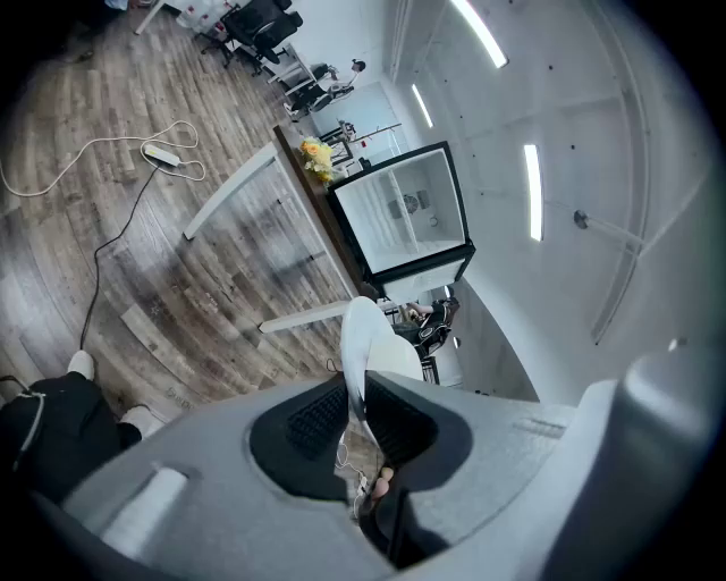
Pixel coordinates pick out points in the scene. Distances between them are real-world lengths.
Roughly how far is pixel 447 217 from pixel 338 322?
1717 millimetres

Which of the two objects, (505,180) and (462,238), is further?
(505,180)

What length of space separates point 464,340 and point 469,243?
14.396 feet

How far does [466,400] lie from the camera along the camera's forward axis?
61mm

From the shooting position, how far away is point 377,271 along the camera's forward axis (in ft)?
2.48

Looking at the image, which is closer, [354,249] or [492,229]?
[354,249]

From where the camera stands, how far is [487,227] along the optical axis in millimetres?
3401

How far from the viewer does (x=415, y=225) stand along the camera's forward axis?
0.82 meters

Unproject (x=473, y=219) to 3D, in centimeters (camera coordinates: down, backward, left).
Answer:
(-182.3, -381.0, -294.4)

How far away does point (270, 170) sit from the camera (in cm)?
150.1

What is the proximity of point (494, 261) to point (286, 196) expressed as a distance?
419.0 cm

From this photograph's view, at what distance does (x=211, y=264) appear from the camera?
789mm

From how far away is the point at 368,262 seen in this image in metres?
0.73

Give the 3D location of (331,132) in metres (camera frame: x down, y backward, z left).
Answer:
(-3.588, -3.058, 0.657)

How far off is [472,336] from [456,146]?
5033 millimetres

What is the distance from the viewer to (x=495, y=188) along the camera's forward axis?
113.53 inches

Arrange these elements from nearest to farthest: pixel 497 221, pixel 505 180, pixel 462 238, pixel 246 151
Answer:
1. pixel 462 238
2. pixel 246 151
3. pixel 505 180
4. pixel 497 221

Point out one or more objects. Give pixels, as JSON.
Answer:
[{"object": "plate", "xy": [366, 340]}]
